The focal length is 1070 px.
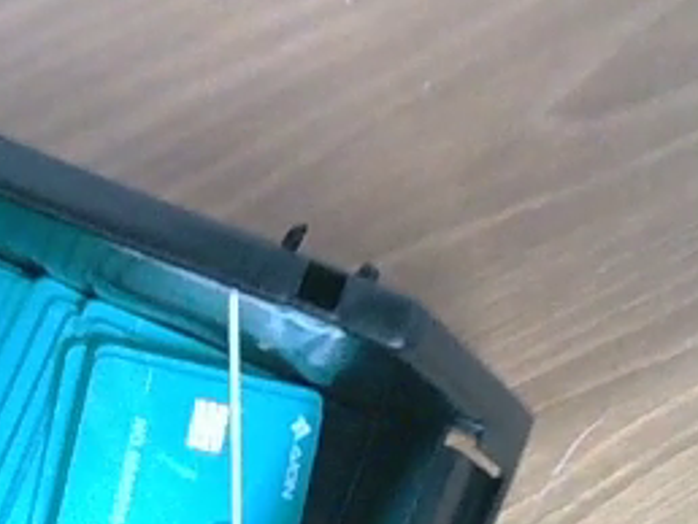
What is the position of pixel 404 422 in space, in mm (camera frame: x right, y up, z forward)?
(12, -35, 234)

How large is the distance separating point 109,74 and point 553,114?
0.369 ft

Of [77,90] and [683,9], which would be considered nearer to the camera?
[77,90]

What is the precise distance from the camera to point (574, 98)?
0.28m

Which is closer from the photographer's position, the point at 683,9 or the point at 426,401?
the point at 426,401

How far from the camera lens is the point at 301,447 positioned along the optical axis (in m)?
0.24

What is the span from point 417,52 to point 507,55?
0.076ft

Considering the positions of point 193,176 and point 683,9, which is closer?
point 193,176

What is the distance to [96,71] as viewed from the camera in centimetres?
26.1

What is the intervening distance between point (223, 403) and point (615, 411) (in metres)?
0.10

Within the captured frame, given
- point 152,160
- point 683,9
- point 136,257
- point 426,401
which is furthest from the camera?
point 683,9

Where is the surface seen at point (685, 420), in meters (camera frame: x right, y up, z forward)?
(0.082, -0.039, 0.268)

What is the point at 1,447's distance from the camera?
21.9 centimetres

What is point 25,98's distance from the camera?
256 mm

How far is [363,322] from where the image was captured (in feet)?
0.59

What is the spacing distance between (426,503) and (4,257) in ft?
0.34

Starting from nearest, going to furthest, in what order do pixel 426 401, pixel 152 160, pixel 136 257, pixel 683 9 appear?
pixel 136 257
pixel 426 401
pixel 152 160
pixel 683 9

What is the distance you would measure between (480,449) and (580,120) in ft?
0.34

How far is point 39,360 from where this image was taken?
0.736 ft

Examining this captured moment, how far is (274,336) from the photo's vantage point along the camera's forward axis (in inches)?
7.90

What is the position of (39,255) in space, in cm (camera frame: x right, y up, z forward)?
(-6.2, 0.1, 20.9)

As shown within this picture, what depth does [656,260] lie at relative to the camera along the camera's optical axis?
0.28m

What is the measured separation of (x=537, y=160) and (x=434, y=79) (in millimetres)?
33
